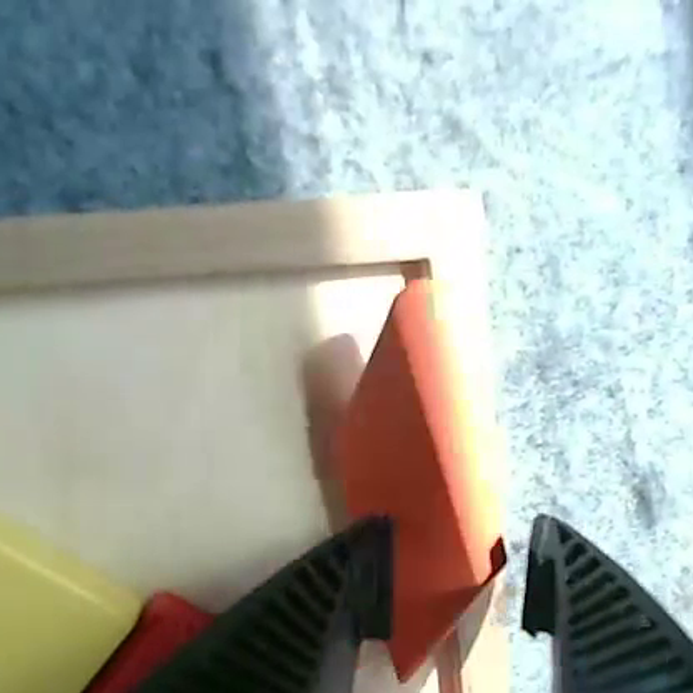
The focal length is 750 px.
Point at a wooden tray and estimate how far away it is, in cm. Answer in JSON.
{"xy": [102, 375], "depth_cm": 11.7}
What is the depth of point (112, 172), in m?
0.114
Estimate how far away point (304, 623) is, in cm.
9.6
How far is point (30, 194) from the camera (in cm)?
11.2
